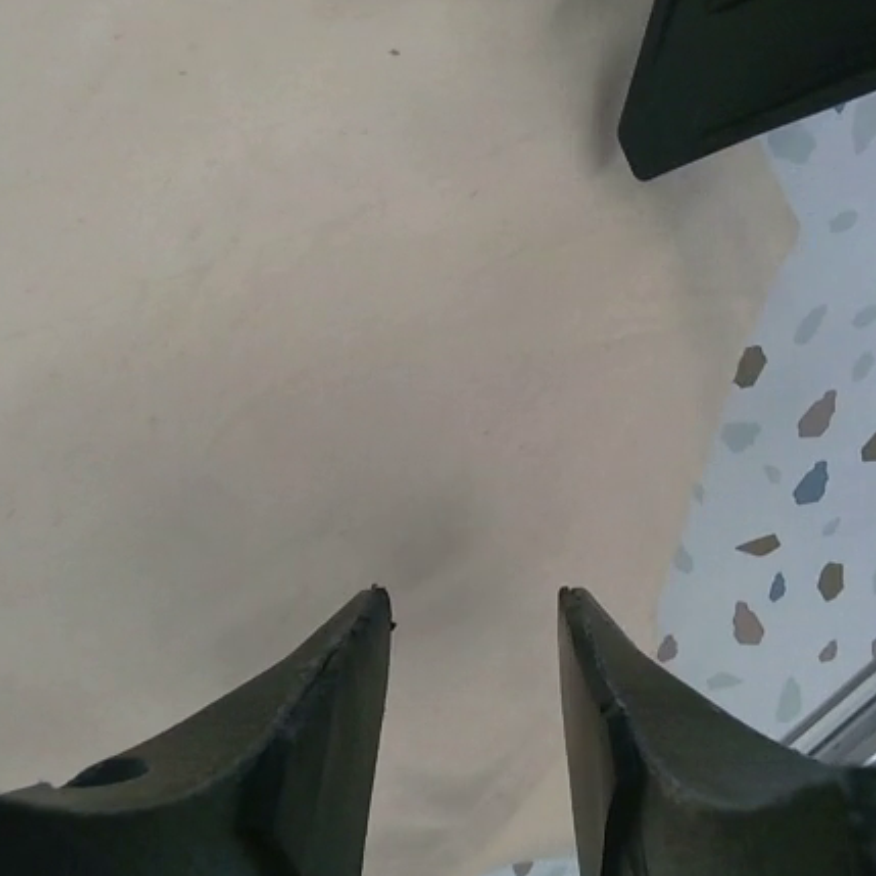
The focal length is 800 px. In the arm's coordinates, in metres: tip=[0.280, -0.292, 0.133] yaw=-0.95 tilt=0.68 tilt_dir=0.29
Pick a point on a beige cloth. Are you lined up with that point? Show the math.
Beige cloth: pixel (276, 297)
Spot straight below the gripper: (429, 523)
Gap right in the picture ≈ -0.033 m
Gap up in the picture ≈ 0.055 m
Picture right, in the arm's axes = (cos(yaw), sin(yaw)) = (cos(-0.95), sin(-0.95)) = (0.582, -0.813)
Picture up, in the arm's axes = (-sin(yaw), cos(yaw)) = (0.813, 0.582)
Move = gap right × picture right + gap up × picture up = -0.033 × (0.582, -0.813) + 0.055 × (0.813, 0.582) = (0.026, 0.059) m
Target = tip + move = (0.280, -0.292) + (0.026, 0.059) = (0.306, -0.233) m
Length of the move = √(0.026² + 0.059²) = 0.064 m
Lined up (within 0.02 m)? 0.064 ≥ 0.02, so no
